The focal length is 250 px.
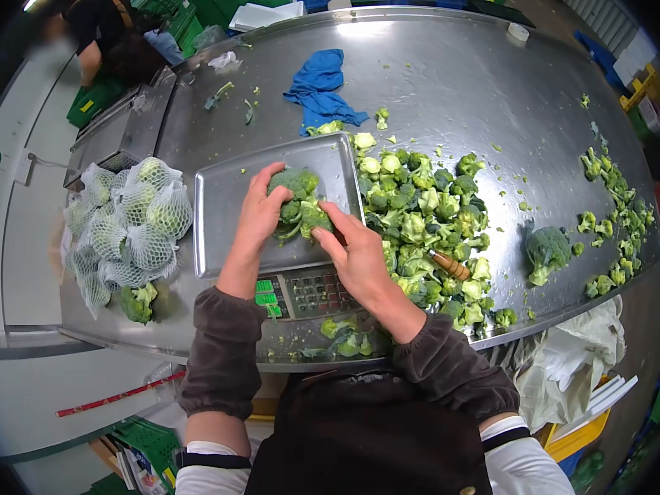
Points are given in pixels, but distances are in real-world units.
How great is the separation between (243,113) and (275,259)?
471 mm

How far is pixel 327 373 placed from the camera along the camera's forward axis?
1.463 feet

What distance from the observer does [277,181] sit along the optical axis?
358 millimetres

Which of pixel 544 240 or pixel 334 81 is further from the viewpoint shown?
pixel 334 81

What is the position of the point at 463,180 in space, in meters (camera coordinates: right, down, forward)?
(0.281, -0.141, 0.466)

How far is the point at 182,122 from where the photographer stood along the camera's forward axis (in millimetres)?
674

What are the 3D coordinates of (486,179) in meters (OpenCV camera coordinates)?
(0.371, -0.160, 0.501)

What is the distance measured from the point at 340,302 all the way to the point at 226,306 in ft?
0.794

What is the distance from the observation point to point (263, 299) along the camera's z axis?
1.607 feet

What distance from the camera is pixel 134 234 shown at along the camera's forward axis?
0.478m

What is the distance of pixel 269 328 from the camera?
21.22 inches

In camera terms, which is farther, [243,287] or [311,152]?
[311,152]

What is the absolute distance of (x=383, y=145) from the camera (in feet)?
1.814

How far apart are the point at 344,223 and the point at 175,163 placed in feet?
2.070

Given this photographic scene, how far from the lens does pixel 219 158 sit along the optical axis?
2.017ft

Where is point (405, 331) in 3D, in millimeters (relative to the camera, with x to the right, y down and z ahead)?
(96, 106, 298)

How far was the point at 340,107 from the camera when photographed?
56.3 centimetres

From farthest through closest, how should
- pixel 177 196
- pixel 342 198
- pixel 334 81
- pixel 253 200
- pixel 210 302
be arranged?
pixel 334 81 → pixel 177 196 → pixel 342 198 → pixel 253 200 → pixel 210 302

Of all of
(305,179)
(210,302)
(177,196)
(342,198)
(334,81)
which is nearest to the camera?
(210,302)

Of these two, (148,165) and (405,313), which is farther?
(148,165)

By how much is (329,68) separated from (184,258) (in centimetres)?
64.7

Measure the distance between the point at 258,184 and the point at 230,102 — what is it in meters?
0.521

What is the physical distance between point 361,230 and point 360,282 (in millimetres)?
62
